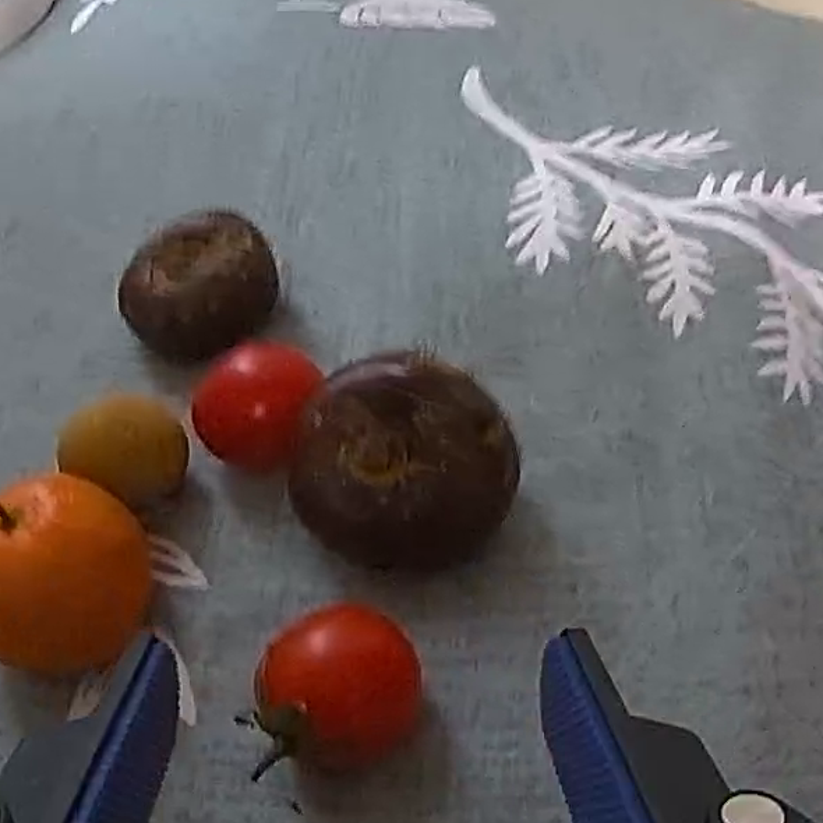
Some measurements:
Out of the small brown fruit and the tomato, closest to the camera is the tomato.
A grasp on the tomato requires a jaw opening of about 28 mm.
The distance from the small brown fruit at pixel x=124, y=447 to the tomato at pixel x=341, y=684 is 75 mm.
